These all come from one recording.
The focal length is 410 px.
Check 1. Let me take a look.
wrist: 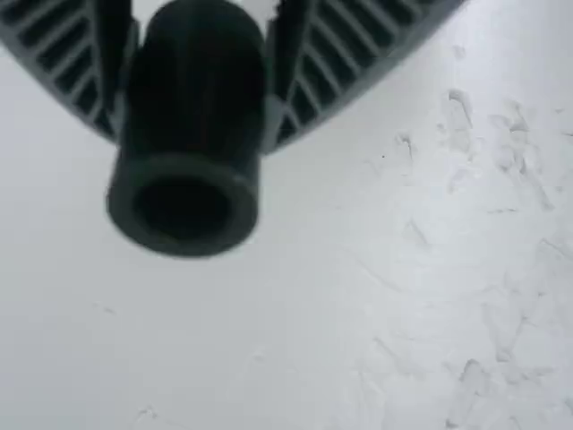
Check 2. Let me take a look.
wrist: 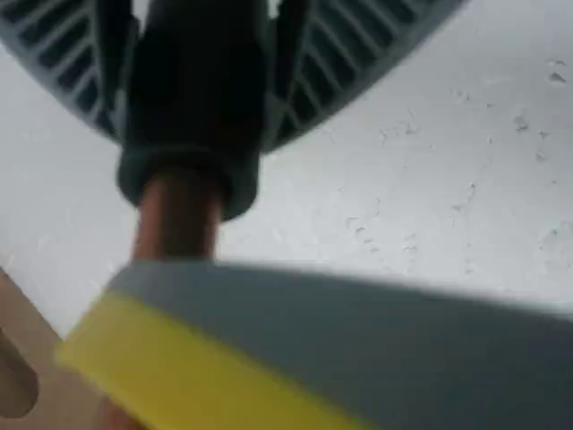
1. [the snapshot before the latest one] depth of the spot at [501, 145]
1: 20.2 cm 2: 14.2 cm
1: 20.2 cm
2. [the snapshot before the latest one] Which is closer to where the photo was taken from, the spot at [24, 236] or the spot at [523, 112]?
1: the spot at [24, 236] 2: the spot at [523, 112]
2: the spot at [523, 112]
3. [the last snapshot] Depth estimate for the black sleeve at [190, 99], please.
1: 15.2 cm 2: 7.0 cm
2: 7.0 cm
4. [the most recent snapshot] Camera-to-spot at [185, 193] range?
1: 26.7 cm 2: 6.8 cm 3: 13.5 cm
2: 6.8 cm
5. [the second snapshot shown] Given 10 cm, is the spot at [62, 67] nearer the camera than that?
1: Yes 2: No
1: Yes
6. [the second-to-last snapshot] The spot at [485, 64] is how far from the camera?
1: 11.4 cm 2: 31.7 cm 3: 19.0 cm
3: 19.0 cm
